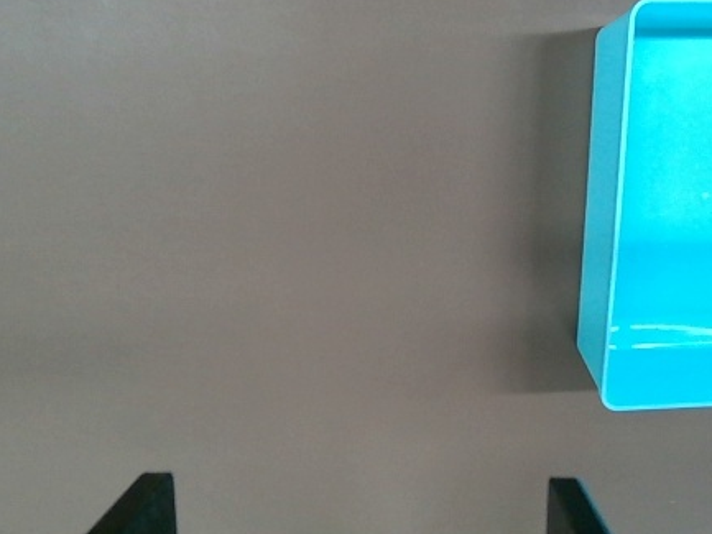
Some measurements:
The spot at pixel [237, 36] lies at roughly 514 mm from the camera.
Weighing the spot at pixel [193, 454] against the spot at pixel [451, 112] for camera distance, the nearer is the spot at pixel [451, 112].
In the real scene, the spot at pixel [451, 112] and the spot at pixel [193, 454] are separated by 400 mm, point to point.
